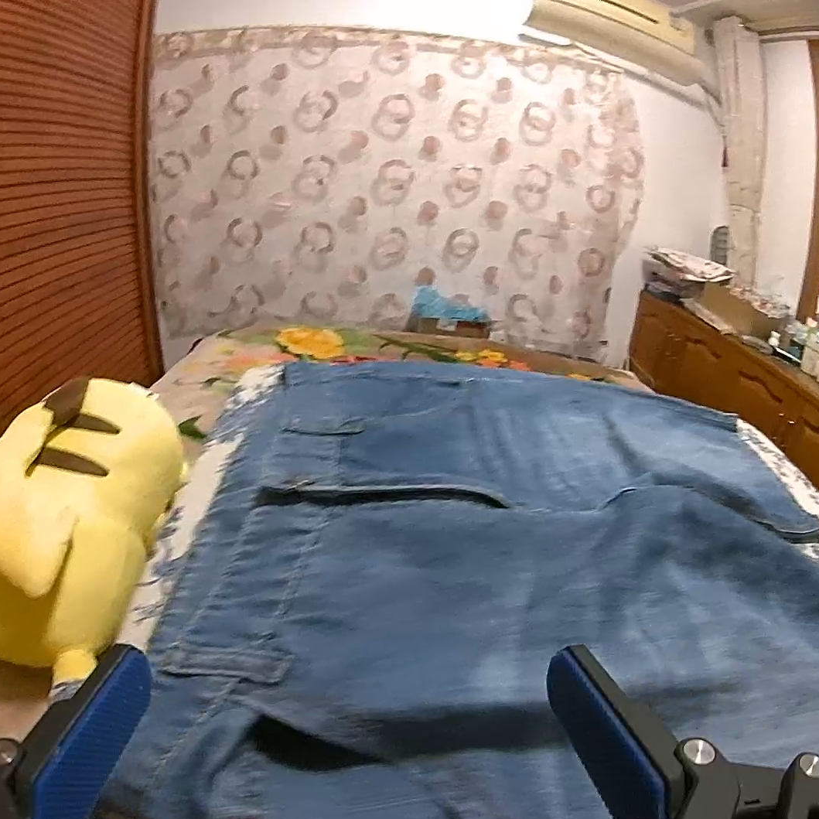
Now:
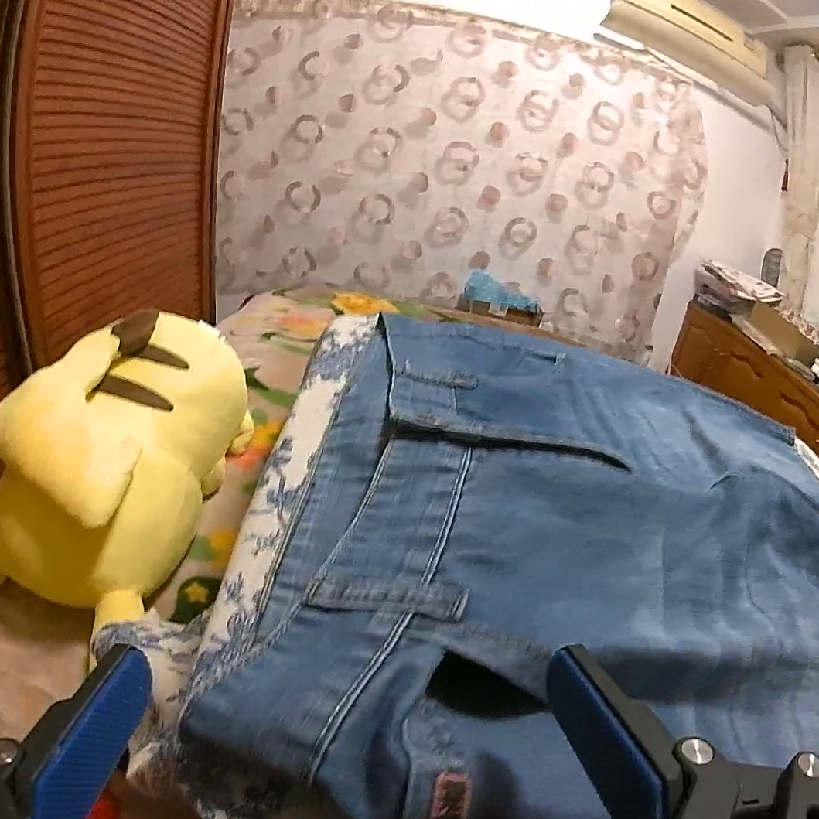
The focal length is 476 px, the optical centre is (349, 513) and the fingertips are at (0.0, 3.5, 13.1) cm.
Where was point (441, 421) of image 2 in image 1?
[306, 480]
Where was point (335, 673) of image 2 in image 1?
[166, 732]
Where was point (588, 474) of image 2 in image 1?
[449, 517]
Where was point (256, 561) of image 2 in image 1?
[139, 629]
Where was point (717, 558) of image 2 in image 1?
[592, 590]
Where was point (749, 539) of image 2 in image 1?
[639, 561]
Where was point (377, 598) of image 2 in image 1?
[213, 664]
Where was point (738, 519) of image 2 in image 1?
[625, 541]
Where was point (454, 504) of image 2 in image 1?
[300, 567]
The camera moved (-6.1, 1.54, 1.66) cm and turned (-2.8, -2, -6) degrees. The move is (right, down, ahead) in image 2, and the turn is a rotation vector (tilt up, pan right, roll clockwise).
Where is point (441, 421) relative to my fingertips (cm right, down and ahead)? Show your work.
Same point in image 1: (306, 480)
Lens distortion: small
With the camera's turn undone = (306, 480) rotated by (2.8, 2, 6) degrees = (327, 453)
Disparity in x = 327 - 441 = -114 px
Pixels from centre = 327 - 349 = -22 px
Depth = (focal length * move right - pixels from centre * move ahead) / disparity = (476 * (-6.1) - (-22) * 1.66) / (-114) = (-2903.6 - (-36.52)) / (-114) = -2867.08 / (-114) = 25.1 cm
Right of the camera: about 4.9 cm
Down from the camera: about -5.0 cm
From the fingertips = (right, down, depth) - fingertips = (4.9, -5.0, 25.1) - (0.0, 3.5, 13.1) = (4.9, -8.5, 12.0) cm
If I closed now, would that point be between the fingertips? no
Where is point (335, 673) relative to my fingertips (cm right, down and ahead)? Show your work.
Same point in image 1: (166, 732)
Lens distortion: too large to triangulate
Estimated depth: about 13.2 cm
Right of the camera: about -0.4 cm
Down from the camera: about 4.6 cm
From the fingertips = (right, down, depth) - fingertips = (-0.4, 4.6, 13.2) - (0.0, 3.5, 13.1) = (-0.4, 1.1, 0.1) cm
If I closed now, would that point be between the fingertips? maybe
